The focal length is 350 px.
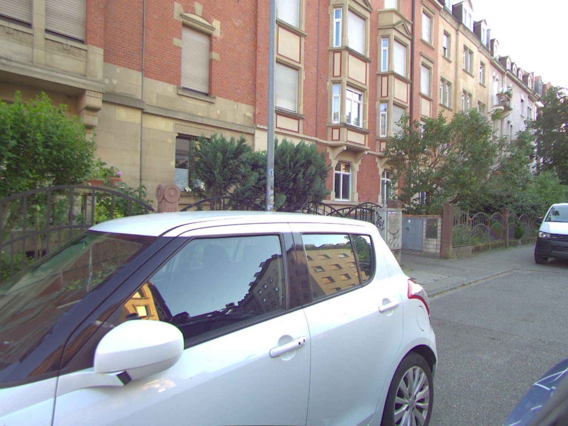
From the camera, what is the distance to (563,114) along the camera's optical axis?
101 ft

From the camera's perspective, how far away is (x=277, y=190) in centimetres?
660

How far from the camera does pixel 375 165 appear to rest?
65.0ft

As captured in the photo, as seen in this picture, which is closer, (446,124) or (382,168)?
(446,124)

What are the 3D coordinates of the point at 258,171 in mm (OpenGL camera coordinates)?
(-497, 764, -6739)

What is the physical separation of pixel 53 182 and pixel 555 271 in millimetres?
11985

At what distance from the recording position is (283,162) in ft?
21.7

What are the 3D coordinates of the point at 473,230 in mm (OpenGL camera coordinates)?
(7908, -722, -15312)

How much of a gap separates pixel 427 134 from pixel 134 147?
32.6 feet

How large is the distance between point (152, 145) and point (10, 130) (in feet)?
24.8

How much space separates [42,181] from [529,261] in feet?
43.1

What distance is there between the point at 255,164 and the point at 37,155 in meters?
3.55

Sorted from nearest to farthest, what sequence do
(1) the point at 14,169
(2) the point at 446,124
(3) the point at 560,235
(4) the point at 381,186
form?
1. (1) the point at 14,169
2. (3) the point at 560,235
3. (2) the point at 446,124
4. (4) the point at 381,186

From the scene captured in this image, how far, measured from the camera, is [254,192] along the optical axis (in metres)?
6.43

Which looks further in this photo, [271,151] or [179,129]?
[179,129]

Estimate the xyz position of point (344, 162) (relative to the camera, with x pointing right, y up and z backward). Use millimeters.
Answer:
(3091, 2506, -18166)

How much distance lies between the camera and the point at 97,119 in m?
8.98

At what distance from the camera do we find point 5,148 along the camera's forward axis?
3.58 m

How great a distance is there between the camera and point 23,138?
3.76m

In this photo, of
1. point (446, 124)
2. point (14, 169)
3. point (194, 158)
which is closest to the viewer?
point (14, 169)

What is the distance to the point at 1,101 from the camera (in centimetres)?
369

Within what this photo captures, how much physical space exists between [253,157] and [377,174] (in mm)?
14956
